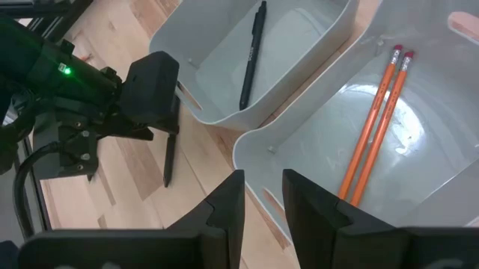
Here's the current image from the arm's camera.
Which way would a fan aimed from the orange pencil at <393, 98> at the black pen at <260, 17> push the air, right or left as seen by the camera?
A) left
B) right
A
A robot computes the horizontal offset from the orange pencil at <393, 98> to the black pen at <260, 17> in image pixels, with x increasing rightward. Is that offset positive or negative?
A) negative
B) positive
A
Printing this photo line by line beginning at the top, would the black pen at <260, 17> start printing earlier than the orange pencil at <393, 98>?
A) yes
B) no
A
